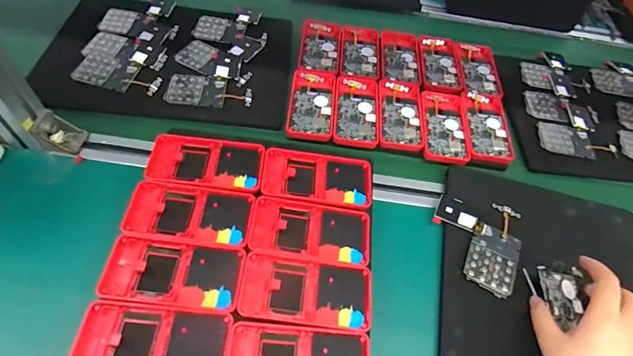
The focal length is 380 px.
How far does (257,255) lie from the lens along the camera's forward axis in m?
0.37

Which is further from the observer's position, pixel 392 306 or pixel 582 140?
pixel 582 140

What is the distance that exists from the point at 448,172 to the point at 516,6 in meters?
0.42

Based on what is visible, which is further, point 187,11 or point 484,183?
point 187,11

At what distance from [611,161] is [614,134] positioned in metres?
0.06

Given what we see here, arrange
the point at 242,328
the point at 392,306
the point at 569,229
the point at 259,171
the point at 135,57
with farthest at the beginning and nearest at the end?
1. the point at 135,57
2. the point at 569,229
3. the point at 259,171
4. the point at 392,306
5. the point at 242,328

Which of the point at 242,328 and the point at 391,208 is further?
the point at 391,208

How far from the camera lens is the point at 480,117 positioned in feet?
1.83

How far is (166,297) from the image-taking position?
33.9cm

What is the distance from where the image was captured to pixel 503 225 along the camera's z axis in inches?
17.94

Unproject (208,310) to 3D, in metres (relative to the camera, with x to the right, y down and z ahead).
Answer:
(-0.096, 0.118, 0.337)

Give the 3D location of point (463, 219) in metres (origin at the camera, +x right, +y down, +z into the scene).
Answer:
(0.177, 0.050, 0.454)

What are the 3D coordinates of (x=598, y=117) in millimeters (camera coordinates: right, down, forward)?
(452, -98, 603)

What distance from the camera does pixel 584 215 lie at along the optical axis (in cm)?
47.9

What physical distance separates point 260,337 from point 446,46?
1.834ft

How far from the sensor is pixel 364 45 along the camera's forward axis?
62.8 centimetres

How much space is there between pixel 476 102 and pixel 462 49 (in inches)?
5.12

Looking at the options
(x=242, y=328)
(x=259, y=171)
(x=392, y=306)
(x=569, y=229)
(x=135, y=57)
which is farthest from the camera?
(x=135, y=57)

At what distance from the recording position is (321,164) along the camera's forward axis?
441mm

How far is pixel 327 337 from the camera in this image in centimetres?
33.7

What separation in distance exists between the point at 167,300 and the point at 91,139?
0.26 metres

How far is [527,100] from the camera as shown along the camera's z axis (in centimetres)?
60.3

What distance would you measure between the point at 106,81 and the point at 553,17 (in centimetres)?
78.3
